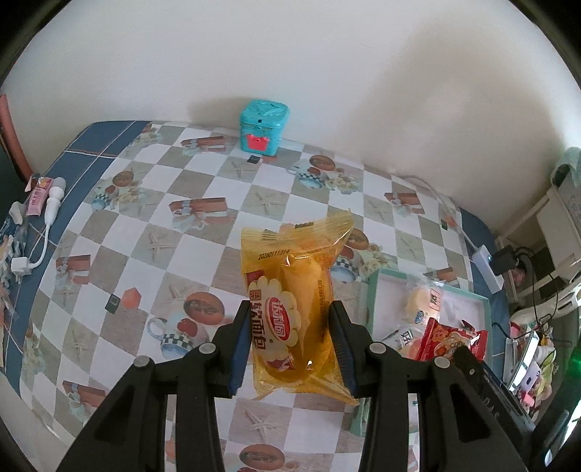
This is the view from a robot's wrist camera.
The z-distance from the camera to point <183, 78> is 12.7 inches.
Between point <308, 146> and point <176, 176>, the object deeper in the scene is point <308, 146>.
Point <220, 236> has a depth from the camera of 11.8 inches.
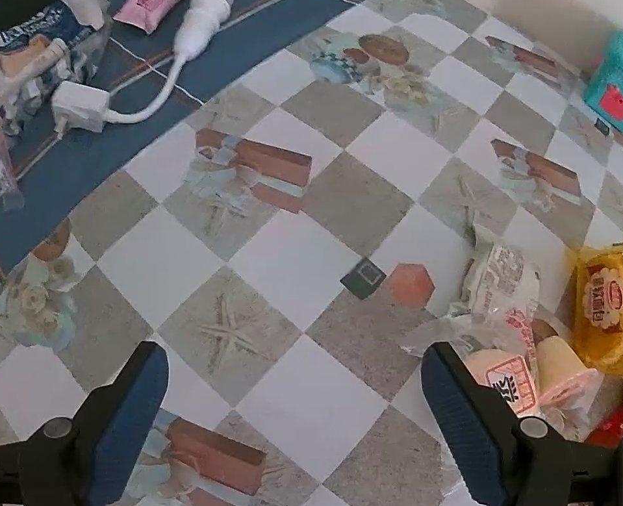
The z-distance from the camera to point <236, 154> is 11.1 inches.
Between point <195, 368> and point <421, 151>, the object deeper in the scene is point <421, 151>.
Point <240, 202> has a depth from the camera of 10.4 inches.
